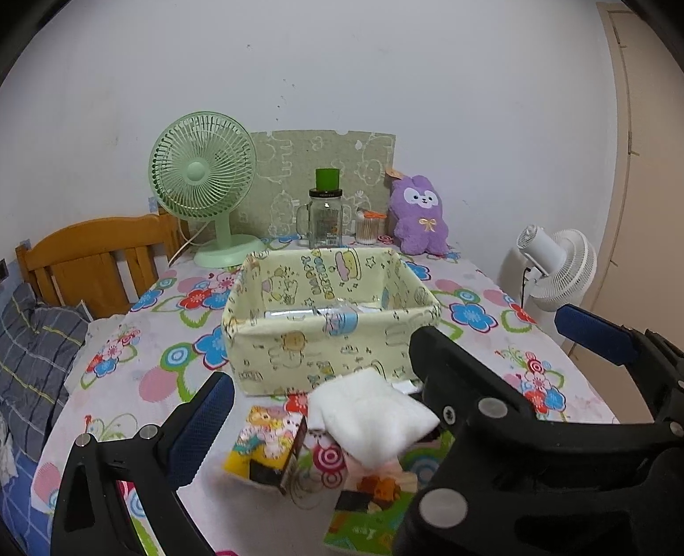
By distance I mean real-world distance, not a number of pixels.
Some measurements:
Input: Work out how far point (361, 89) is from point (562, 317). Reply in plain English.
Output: The Euclidean distance from point (361, 89) to point (562, 317) measures 68.5 cm.
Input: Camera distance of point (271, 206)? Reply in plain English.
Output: Relative to the camera, point (271, 206) sits at a depth of 68.9 cm.
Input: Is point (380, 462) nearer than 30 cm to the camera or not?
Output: Yes.
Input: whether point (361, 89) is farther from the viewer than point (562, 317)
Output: Yes.
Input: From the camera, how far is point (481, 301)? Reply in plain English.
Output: The distance between the lens and point (481, 301) is 44.0 cm.
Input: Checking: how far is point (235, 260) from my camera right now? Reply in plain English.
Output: Measured from the camera, point (235, 260) is 55.8 cm away.
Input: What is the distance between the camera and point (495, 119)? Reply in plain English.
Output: Point (495, 119) has a depth from the camera of 62.8 cm.
